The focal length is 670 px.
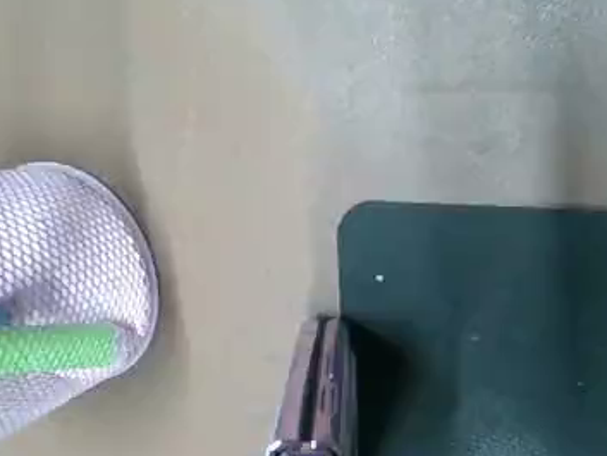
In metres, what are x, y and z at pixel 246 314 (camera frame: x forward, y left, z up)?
(0.224, 0.019, -0.029)

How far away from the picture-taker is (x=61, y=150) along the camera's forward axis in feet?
0.792

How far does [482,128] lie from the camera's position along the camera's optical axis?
7.13 inches

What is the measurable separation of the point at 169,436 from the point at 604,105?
0.612ft

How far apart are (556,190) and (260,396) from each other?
0.120 m

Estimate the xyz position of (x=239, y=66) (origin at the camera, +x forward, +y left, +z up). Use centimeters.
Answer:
(20.7, 1.8, 4.8)

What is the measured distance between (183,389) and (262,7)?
13.2cm

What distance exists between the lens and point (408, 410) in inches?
8.08

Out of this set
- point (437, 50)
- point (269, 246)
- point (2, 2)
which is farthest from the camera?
point (2, 2)

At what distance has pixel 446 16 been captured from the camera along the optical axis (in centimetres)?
18.0

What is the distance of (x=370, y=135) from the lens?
19.5 centimetres

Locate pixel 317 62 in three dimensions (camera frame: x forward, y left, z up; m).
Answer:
(0.197, -0.004, 0.047)

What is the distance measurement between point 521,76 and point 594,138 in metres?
0.025

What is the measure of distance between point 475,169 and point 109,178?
0.409 ft

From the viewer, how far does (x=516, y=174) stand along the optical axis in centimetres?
17.9

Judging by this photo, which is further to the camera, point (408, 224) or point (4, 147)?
point (4, 147)

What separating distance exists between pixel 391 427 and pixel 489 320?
0.050 m

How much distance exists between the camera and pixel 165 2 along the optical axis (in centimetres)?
21.4

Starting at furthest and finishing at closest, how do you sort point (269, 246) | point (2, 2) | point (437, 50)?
point (2, 2) > point (269, 246) > point (437, 50)

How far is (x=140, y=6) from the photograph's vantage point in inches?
8.56

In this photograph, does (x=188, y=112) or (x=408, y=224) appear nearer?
(x=408, y=224)

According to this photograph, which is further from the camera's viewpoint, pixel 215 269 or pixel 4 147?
pixel 4 147

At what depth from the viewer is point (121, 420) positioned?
25.7 centimetres
